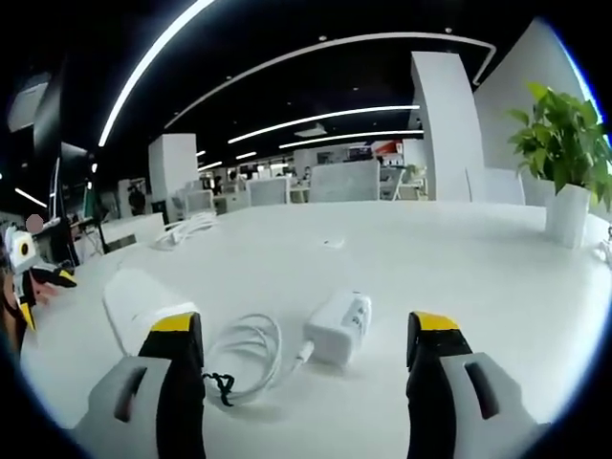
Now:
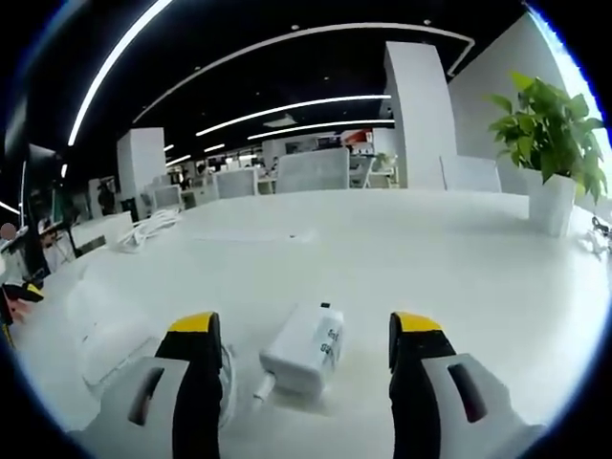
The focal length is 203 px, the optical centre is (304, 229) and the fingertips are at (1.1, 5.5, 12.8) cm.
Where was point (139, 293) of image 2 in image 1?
[181, 285]
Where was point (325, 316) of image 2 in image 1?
[356, 298]
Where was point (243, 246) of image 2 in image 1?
[280, 249]
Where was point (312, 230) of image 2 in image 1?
[343, 237]
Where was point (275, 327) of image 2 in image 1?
[312, 312]
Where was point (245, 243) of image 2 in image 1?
[282, 247]
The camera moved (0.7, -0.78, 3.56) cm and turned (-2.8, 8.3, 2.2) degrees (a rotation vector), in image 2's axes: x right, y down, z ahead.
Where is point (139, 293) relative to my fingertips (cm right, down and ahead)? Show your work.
Same point in image 1: (181, 285)
Lens distortion: too large to triangulate
Depth ~ 20.0 cm
Right of the camera ~ -22.8 cm
Down from the camera ~ 8.8 cm
From the fingertips = (right, down, depth) - fingertips = (-22.8, 8.8, 20.0) - (1.1, 5.5, 12.8) = (-23.9, 3.3, 7.2) cm
Between the fingers? no
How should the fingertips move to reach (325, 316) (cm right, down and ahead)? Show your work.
Same point in image 1: (356, 298)
Lens distortion: small
With the camera's turn undone = (356, 298) rotated by (2.8, -8.3, -2.2) degrees = (327, 284)
Parallax in y = 284 - 316 = -32 px
Pixels from centre = 284 - 229 = 55 px
Depth = (focal length * move down - pixels from centre * move ahead) / parallax = (203 * (-0.78) - 55 * 3.56) / (-32) = (-158.34 - 195.8) / (-32) = -354.14 / (-32) = 11.1 cm
Right of the camera ~ 1.2 cm
Down from the camera ~ 5.1 cm
From the fingertips = (right, down, depth) - fingertips = (1.2, 5.1, 11.1) - (1.1, 5.5, 12.8) = (0.1, -0.4, -1.7) cm
Between the fingers? yes
